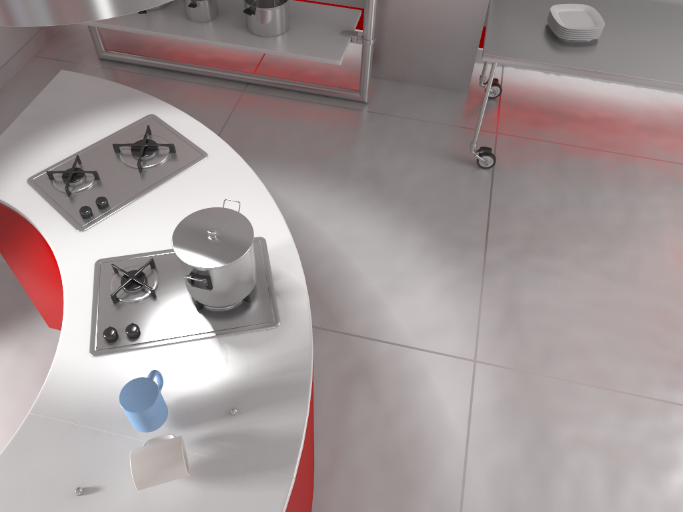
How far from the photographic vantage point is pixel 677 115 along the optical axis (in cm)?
351

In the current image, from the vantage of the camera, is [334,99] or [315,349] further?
[334,99]

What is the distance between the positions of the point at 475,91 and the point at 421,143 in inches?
24.4

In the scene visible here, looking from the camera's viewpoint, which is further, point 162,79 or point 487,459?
point 162,79

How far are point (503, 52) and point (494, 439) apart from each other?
1.66 m

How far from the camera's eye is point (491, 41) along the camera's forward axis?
270 centimetres

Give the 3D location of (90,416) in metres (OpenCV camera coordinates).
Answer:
(-0.55, 0.35, 1.30)

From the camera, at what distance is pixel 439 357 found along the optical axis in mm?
2426

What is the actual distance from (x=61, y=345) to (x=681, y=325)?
2.43 metres

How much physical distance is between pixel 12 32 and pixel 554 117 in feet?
10.6

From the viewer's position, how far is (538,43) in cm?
270

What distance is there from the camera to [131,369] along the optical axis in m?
1.38

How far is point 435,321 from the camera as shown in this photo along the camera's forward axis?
2.54 meters

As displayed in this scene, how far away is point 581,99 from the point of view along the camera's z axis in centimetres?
358

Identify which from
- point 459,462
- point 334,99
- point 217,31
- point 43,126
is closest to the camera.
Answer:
point 43,126

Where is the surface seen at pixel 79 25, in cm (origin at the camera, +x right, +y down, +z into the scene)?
(-174, -153, 392)

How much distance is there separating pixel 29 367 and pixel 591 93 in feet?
11.1

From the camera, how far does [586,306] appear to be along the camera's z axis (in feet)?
8.57

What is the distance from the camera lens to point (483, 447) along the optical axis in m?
2.19

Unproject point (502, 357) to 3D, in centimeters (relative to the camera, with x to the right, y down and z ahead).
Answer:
(66, 42, 244)

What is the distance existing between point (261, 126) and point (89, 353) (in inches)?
85.0

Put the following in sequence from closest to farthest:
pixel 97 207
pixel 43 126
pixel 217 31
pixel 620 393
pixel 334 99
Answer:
1. pixel 97 207
2. pixel 43 126
3. pixel 620 393
4. pixel 217 31
5. pixel 334 99
